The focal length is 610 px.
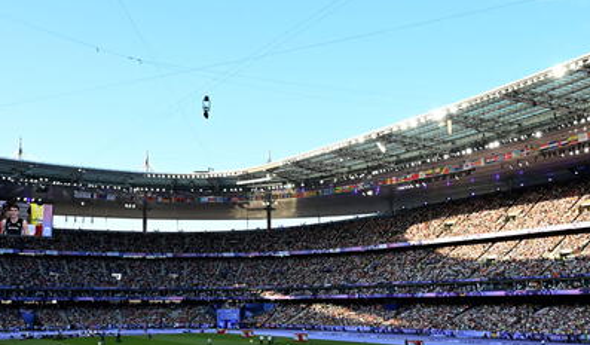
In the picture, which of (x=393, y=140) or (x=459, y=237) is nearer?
(x=393, y=140)

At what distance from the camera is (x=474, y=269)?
6762 cm

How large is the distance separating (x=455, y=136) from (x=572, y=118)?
11026mm

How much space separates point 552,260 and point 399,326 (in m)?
18.9

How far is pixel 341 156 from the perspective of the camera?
68.2 meters

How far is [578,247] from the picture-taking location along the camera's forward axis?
2405 inches

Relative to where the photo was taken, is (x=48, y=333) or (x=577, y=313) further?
(x=48, y=333)

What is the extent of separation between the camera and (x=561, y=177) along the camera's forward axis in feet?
244

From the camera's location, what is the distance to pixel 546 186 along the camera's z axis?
73.3 metres

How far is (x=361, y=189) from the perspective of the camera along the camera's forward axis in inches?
3091

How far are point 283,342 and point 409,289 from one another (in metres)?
21.2

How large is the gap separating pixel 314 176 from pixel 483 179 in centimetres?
2078

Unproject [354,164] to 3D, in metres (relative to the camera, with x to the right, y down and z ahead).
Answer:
(6.99, -0.93, 71.88)

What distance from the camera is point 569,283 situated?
56973 millimetres

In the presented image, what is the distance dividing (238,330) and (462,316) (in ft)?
95.0

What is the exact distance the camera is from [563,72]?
42911 millimetres

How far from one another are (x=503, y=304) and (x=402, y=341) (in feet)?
42.7

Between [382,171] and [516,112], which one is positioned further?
[382,171]

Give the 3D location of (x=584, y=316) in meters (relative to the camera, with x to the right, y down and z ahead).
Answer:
(26.61, 13.19, 55.79)

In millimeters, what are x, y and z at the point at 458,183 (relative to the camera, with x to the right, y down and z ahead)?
(20576, 1444, 77045)

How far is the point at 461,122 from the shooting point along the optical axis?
5474cm
